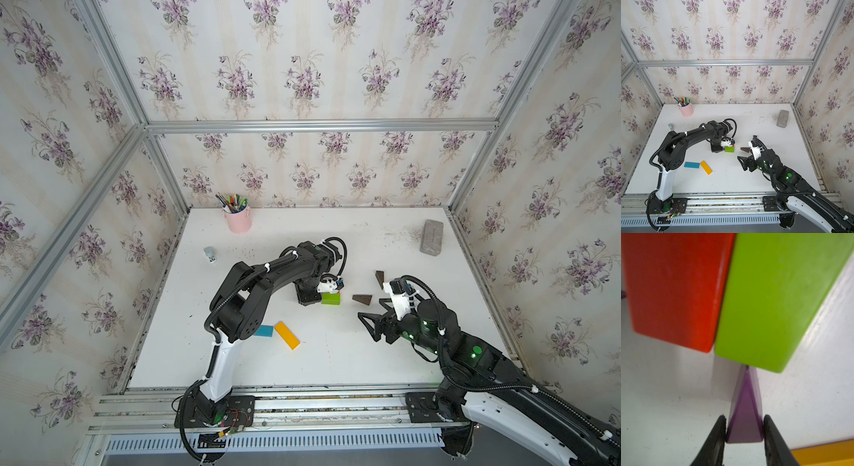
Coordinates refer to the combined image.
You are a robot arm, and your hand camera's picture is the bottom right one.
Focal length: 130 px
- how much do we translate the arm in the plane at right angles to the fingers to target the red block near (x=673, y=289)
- 2.2 centimeters left, then 8.5 centimeters up
